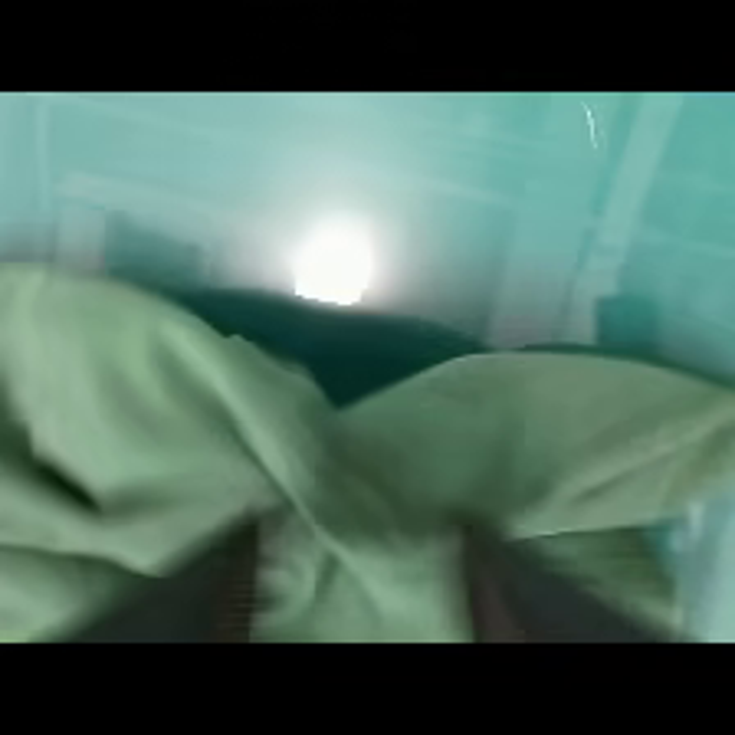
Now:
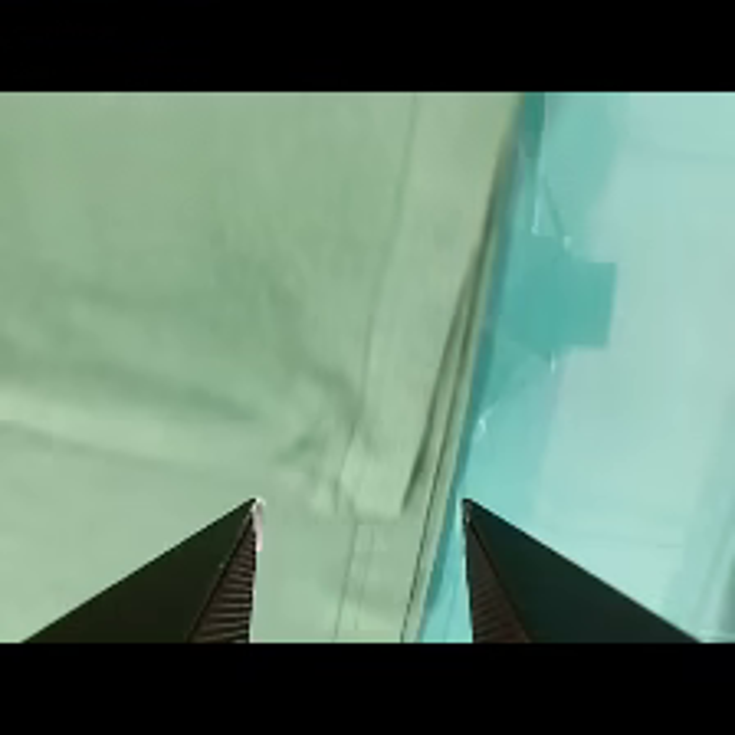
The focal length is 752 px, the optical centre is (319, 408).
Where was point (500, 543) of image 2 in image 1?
on the gripper
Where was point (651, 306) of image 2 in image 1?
out of view
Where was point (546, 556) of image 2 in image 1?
on the gripper
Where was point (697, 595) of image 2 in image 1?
out of view
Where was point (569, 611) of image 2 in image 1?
on the gripper
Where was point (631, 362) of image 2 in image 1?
out of view
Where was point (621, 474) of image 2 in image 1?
out of view
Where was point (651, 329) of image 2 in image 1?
out of view
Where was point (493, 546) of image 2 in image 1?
on the gripper
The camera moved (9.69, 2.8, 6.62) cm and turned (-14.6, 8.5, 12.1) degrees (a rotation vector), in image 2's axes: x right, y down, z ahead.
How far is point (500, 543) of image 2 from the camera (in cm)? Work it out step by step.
Match in image 1: it moves with the camera, so can't triangulate
Depth ~ 14.8 cm
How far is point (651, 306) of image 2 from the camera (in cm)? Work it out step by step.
Match in image 1: out of view, so can't triangulate
Depth ~ 23.4 cm
